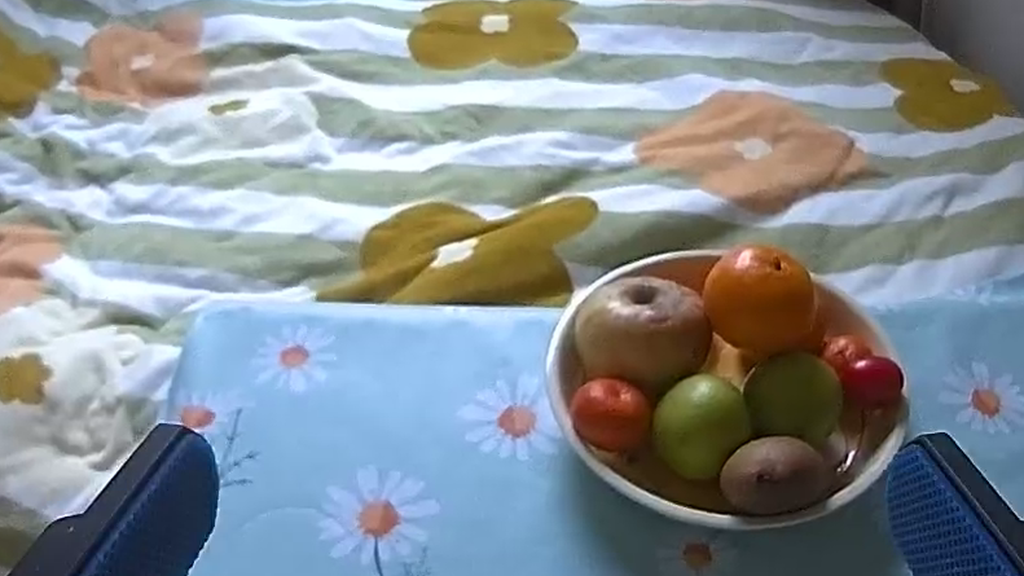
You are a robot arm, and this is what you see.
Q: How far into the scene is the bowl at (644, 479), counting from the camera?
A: 38.6 cm from the camera.
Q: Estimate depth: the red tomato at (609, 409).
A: The camera is 37.8 cm from the red tomato at (609, 409).
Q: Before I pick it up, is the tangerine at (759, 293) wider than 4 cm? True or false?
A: True
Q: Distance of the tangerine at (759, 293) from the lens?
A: 38.7 cm, roughly.
